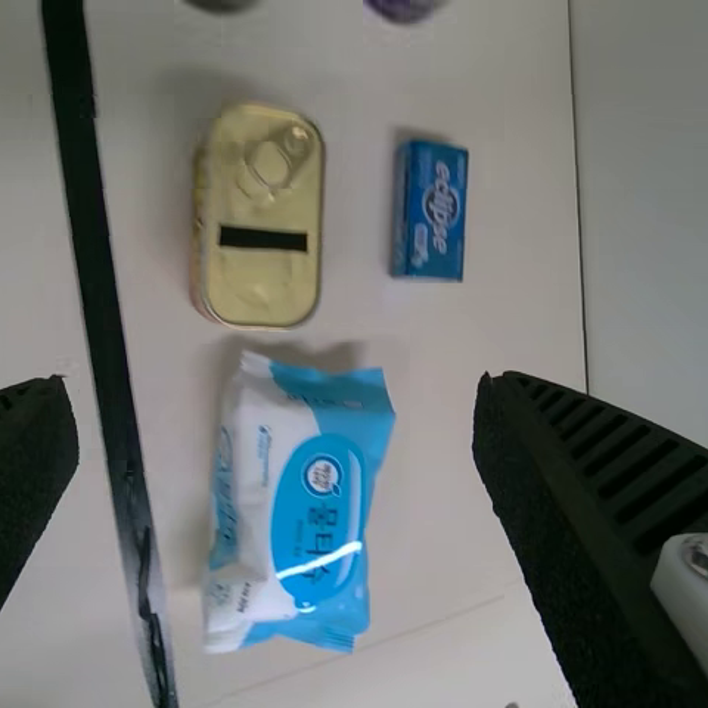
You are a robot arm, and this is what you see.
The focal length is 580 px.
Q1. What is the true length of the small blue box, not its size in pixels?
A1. I make the small blue box about 7.2 centimeters.

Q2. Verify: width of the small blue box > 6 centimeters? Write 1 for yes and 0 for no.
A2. 0

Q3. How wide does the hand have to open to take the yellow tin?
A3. Probably around 6.1 centimeters.

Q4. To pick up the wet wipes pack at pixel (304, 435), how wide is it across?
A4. 7.9 centimeters

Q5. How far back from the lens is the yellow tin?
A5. About 26.8 centimeters.

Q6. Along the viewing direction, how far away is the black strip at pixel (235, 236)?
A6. Roughly 27.0 centimeters.

